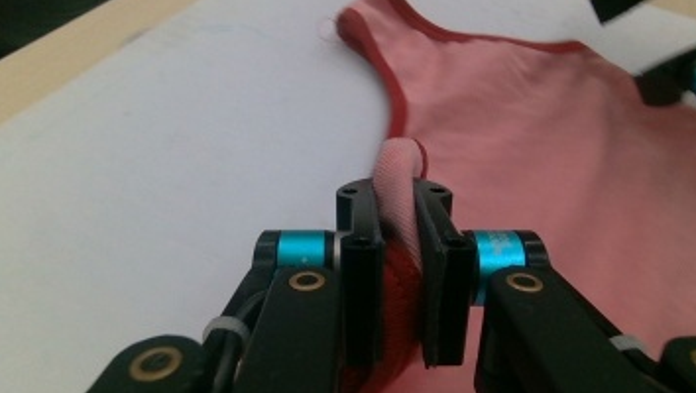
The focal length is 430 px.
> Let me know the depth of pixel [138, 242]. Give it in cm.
19.7
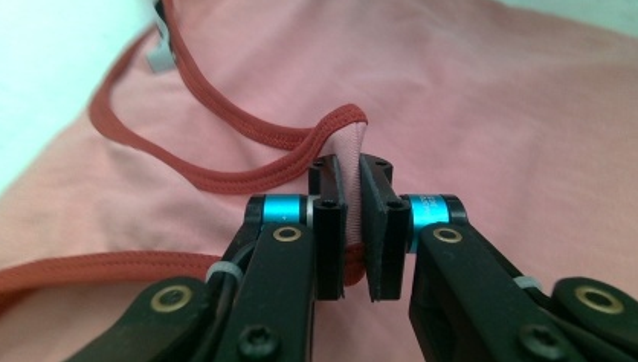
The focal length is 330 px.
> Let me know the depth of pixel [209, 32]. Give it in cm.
20.6
